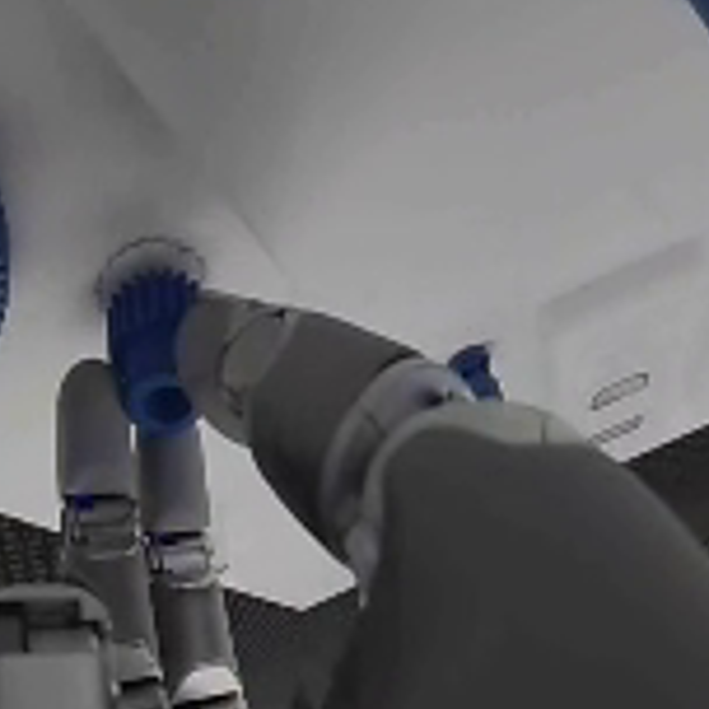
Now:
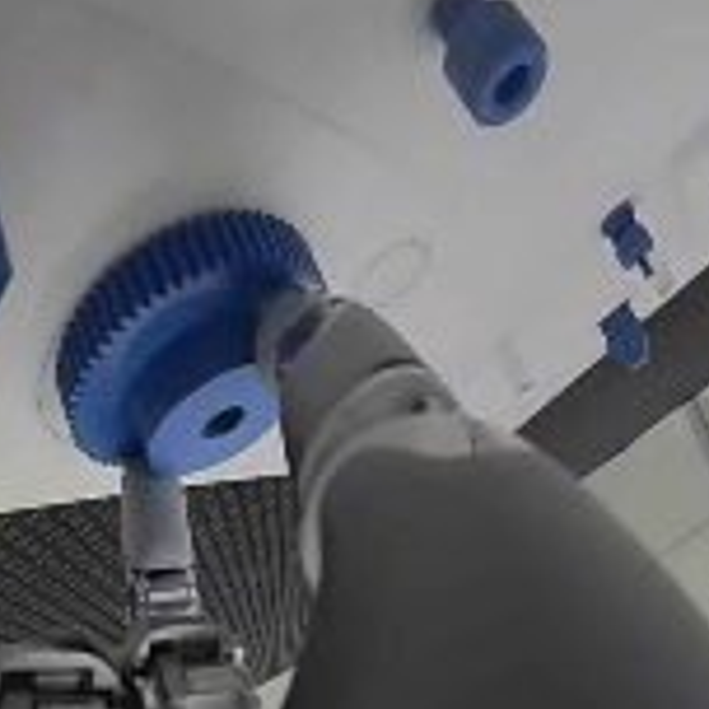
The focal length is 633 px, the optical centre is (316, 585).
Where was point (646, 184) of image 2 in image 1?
[509, 329]
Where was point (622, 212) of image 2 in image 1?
[476, 355]
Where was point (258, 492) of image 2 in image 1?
[0, 536]
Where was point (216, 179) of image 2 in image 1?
out of view
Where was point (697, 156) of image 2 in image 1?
[574, 320]
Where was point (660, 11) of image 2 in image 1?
[548, 60]
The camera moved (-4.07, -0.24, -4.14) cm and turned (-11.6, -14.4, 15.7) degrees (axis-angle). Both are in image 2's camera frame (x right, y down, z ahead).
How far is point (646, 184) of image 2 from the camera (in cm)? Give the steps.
In image 1: (509, 329)
Lens distortion: too large to triangulate
Depth ≈ 19.1 cm
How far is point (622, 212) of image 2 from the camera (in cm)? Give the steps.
In image 1: (476, 355)
Lens distortion: too large to triangulate
Depth ≈ 19.7 cm
